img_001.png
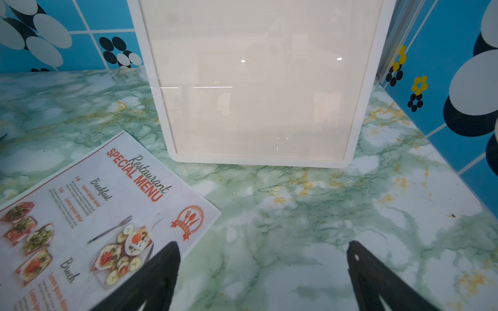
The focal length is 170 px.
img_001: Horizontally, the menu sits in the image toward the left.
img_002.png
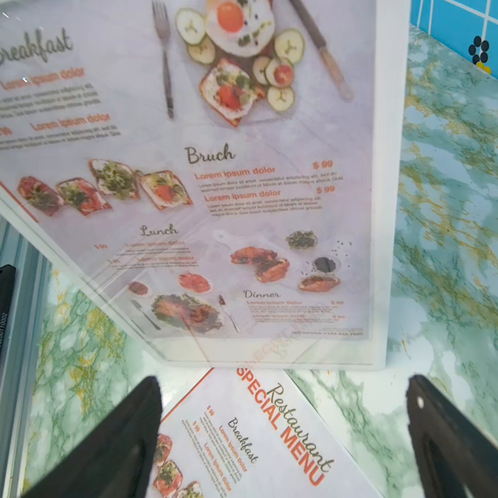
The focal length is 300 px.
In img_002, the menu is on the left.
